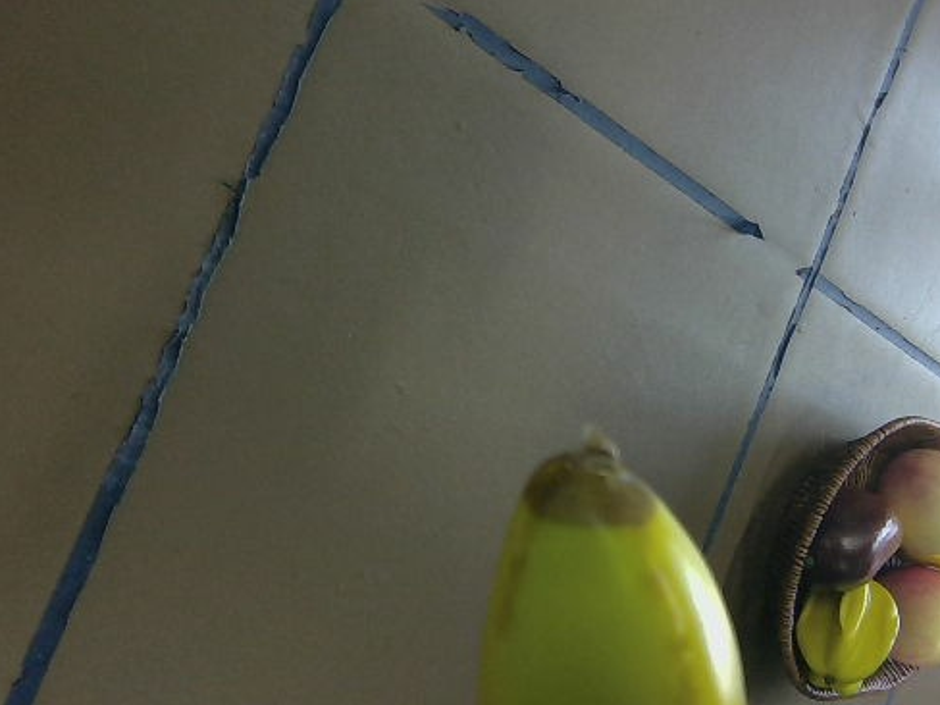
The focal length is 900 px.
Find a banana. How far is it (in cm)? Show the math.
Location: (611, 667)
Opposite edges: (490, 602), (723, 602)
Span in the image = 723 - 490 = 233 px
True span ~ 3.4 cm
Depth = focal length * true span / span in the image = 900 * 3.4 / 233 = 13.1 cm
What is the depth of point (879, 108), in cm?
63.5
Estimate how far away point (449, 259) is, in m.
0.422
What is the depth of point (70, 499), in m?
0.333
